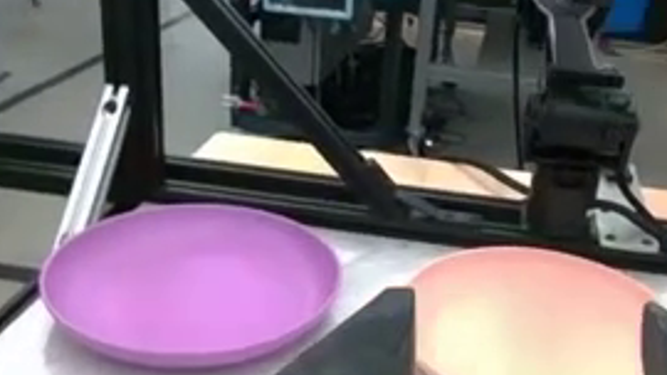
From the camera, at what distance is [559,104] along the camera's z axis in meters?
0.585

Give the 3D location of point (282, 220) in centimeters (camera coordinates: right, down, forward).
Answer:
(-3.5, 2.5, 61.2)

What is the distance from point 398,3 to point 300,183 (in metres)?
2.019

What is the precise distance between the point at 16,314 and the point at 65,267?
41mm

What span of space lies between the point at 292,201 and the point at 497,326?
220 mm

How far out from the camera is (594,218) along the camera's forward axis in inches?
25.23

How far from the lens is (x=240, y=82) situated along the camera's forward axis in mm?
2887

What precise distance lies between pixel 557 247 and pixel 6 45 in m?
3.624

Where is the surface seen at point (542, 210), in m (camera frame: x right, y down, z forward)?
(0.168, 0.019, 0.626)

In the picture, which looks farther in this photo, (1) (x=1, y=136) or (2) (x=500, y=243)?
(1) (x=1, y=136)

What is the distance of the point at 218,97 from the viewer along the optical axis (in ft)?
10.690

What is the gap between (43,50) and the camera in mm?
3779

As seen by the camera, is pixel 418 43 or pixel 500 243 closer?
pixel 500 243

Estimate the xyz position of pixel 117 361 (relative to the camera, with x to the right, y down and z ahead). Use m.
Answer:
(-0.127, 0.104, 0.500)

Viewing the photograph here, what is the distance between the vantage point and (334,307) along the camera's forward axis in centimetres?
56.1

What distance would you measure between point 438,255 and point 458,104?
2.618 metres

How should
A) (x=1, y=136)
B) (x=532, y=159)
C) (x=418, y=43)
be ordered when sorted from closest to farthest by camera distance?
(x=532, y=159)
(x=1, y=136)
(x=418, y=43)

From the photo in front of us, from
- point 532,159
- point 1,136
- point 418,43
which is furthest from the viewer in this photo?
point 418,43

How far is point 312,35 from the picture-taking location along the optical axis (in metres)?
2.649

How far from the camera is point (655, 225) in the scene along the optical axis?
24.80 inches

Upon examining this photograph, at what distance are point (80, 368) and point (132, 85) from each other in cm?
24.2

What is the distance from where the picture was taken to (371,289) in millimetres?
581
